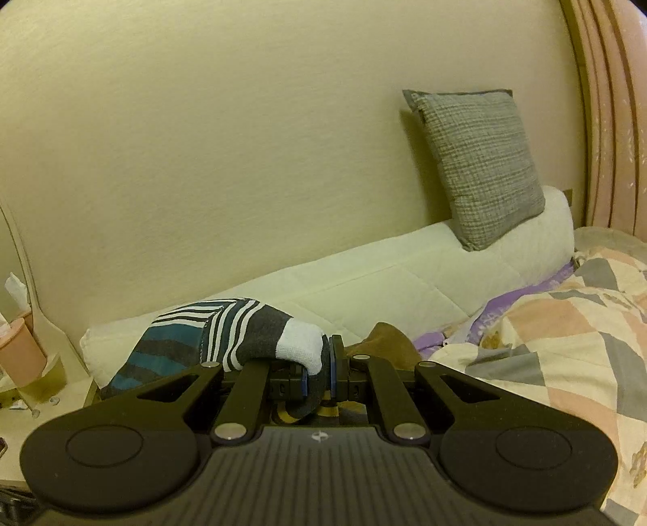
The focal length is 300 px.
1. is the spot at column 238, row 483 further away than 30 millimeters from cam
Return a boolean.
True
2. Can you measure the spot at column 223, row 465 to the diamond-patterned quilt at column 566, row 324? (in millimeters) Roughly is fine.
About 519 millimeters.
3. How far away from the viewer does the brown garment at column 386, row 340 sit? (in millimeters) Roughly is fine.
About 324 millimeters.
4. The long white quilted bolster at column 384, row 283 or the spot at column 223, row 465: which one is farther away from the camera?
The long white quilted bolster at column 384, row 283.
5. Determine whether the grey woven cushion at column 479, row 166 or the diamond-patterned quilt at column 566, row 324 is closer to the camera.
The diamond-patterned quilt.
6. Is the spot at column 140, row 61 farther from the camera than the spot at column 393, row 54? Return a boolean.
False
7. Taking depth into account, what's the distance between the long white quilted bolster at column 384, row 283 and the spot at column 401, row 113? (in millimeters) Roughly is fine.
About 418 millimeters.
8. Could you estimate how far the spot at column 401, row 113 is from the camera? (in millimeters) Roughly is fine.
About 640 millimeters.
